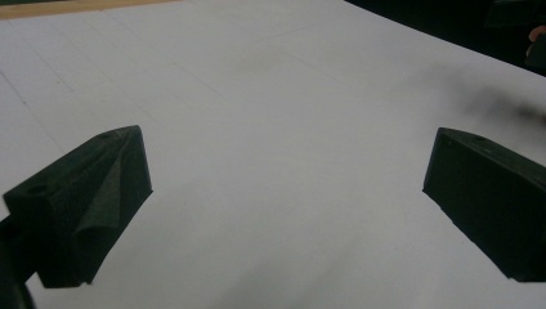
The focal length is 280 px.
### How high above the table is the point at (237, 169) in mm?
Approximately 0 mm

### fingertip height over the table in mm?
Approximately 67 mm

